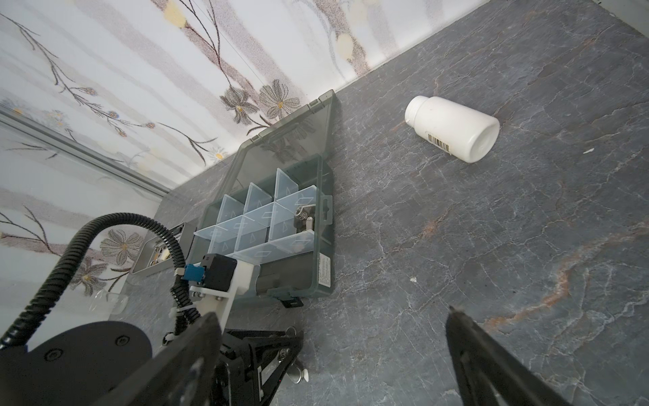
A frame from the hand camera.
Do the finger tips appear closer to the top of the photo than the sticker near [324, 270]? No.
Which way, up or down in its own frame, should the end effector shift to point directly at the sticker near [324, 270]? It's down.
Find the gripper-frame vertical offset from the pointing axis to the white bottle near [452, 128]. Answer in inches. The gripper should go 1.5 in up.
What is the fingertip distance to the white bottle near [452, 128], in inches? About 9.5 in straight-line.
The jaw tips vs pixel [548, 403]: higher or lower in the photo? The jaw tips are higher in the photo.
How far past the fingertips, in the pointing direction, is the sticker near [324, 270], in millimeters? It's 155 mm.
